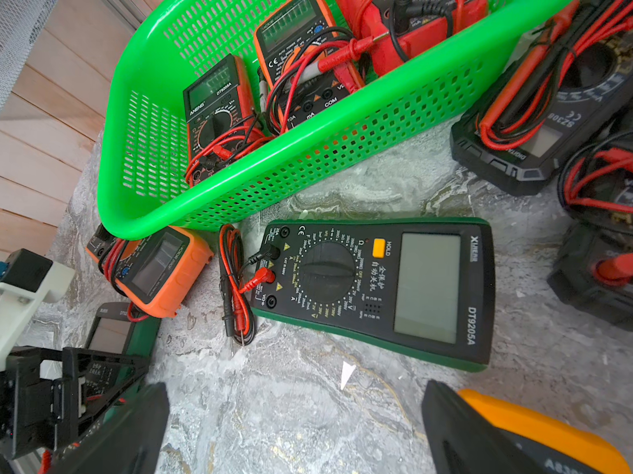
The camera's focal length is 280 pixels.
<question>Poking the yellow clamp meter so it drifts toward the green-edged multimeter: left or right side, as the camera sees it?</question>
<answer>right</answer>
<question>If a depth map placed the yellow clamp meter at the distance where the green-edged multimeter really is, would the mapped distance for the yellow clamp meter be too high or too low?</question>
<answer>too high</answer>
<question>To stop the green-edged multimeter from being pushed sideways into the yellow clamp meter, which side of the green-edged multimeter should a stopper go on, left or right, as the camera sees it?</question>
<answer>right</answer>
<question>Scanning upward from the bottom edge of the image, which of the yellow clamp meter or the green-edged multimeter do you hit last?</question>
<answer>the green-edged multimeter</answer>
